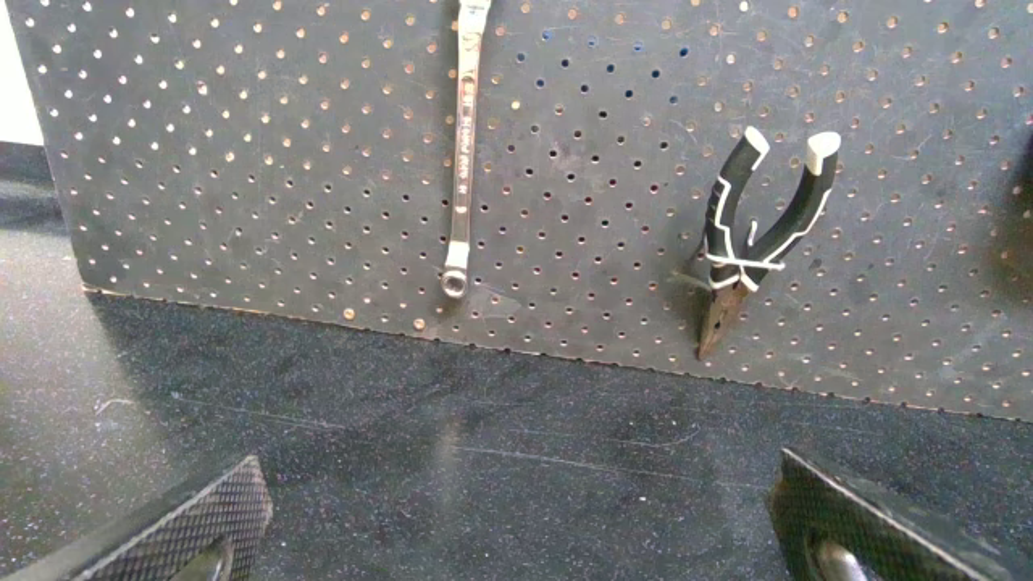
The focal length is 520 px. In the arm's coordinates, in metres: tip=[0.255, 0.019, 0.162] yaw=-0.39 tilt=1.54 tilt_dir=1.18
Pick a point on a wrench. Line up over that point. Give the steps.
Wrench: at (464, 146)
Spot straight below the gripper: below the picture
Gap right in the picture ≈ -0.042 m
Gap up in the picture ≈ 0.248 m
Picture right, in the arm's axes = (cos(yaw), sin(yaw)) = (cos(-0.39), sin(-0.39)) = (0.925, -0.380)
Picture up, in the arm's axes = (-sin(yaw), cos(yaw)) = (0.380, 0.925)
Move = gap right × picture right + gap up × picture up = -0.042 × (0.925, -0.380) + 0.248 × (0.380, 0.925) = (0.055, 0.245) m
New position = tip + move = (0.255, 0.019) + (0.055, 0.245) = (0.310, 0.264) m
Length of the move = √(0.055² + 0.245²) = 0.251 m
Lined up already (within 0.02 m)? 0.251 ≥ 0.02, so no
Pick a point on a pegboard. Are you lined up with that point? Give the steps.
Pegboard: at (242, 194)
Spot straight below the gripper: below the picture
Gap right in the picture ≈ -0.189 m
Gap up in the picture ≈ 0.258 m
Picture right, in the arm's axes = (cos(yaw), sin(yaw)) = (cos(-0.39), sin(-0.39)) = (0.925, -0.380)
Picture up, in the arm's axes = (-sin(yaw), cos(yaw)) = (0.380, 0.925)
Move = gap right × picture right + gap up × picture up = -0.189 × (0.925, -0.380) + 0.258 × (0.380, 0.925) = (-0.077, 0.310) m
New position = tip + move = (0.255, 0.019) + (-0.077, 0.310) = (0.178, 0.329) m
Length of the move = √((-0.077)² + 0.310²) = 0.319 m
Lined up (within 0.02 m)? 0.319 ≥ 0.02, so no
